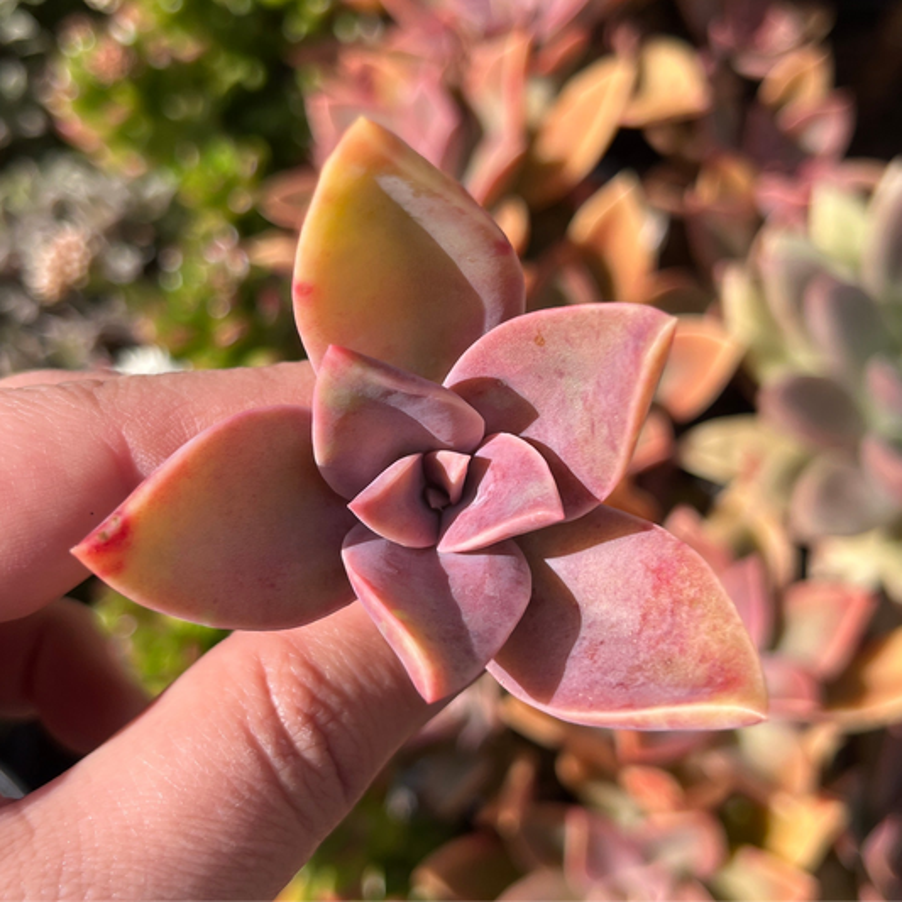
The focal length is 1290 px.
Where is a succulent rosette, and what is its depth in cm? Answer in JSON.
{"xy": [445, 476], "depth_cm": 12.2}
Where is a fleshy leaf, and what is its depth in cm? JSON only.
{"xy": [630, 633], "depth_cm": 11.6}
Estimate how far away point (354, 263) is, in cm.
11.9
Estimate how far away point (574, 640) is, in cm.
11.8
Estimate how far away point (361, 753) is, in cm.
14.3
